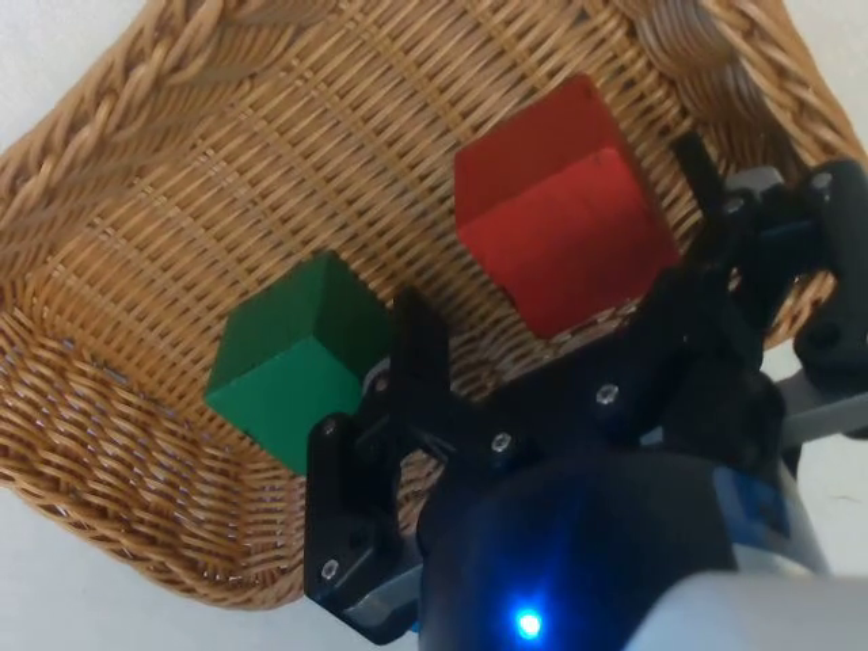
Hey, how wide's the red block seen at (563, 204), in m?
0.052 meters

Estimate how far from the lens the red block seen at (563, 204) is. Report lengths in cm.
23.2 centimeters

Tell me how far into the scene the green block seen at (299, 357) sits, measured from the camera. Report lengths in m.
0.265 meters

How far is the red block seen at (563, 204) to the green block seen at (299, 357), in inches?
3.8 inches

